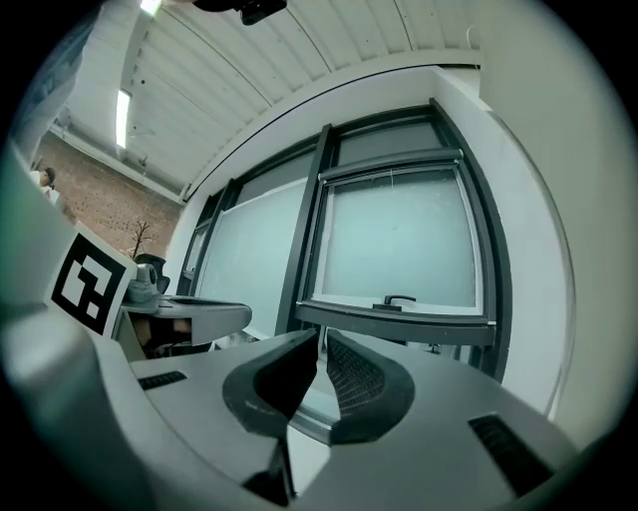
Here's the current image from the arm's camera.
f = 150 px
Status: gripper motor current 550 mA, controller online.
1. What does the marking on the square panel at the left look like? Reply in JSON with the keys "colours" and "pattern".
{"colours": ["black", "white"], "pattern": "blocky square marker with a thick black border"}
2. Looking at this photo, what's the depth of the point at [390, 298]? Reply in plain English.
Close to 22.7 inches.
3. Which is closer to where the photo was taken from, the spot at pixel [188, 279] or the spot at pixel [292, 293]? Reply in plain English.
The spot at pixel [292, 293].
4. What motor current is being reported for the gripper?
The gripper motor current is reported as 550 mA.
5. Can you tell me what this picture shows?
A fisheye view past a gripper's dark jaws shows a room with large dark-framed windows, a white ridged ceiling and a brick wall off to the left.
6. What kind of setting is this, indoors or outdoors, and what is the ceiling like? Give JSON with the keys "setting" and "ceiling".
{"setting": "indoors", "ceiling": "white with ridged panels"}
